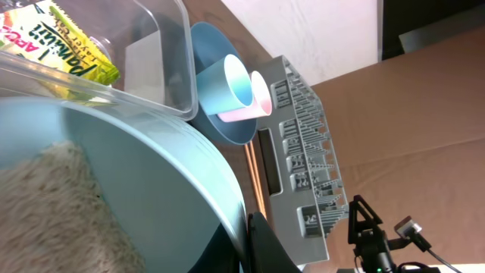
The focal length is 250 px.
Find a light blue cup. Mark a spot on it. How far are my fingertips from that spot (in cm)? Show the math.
Where the fingertips would meet: pixel (241, 224), depth ≈ 9.5 cm
Light blue cup: pixel (224, 91), depth ≈ 31.9 cm
Ahead = object depth - fingertip depth = 31.9 - 9.5 = 22.4 cm
Right of the fingertips ≈ -2.4 cm
Down from the fingertips ≈ -9.2 cm
Straight-line distance = √(ahead² + right² + down²) = √(22.4² + (-2.4)² + (-9.2)²) = 24.3 cm
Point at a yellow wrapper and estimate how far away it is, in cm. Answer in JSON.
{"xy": [42, 37], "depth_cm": 17.1}
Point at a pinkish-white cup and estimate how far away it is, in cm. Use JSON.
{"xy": [260, 109], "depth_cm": 39.5}
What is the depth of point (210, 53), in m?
0.44
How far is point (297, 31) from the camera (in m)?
0.78
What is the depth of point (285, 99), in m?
0.57
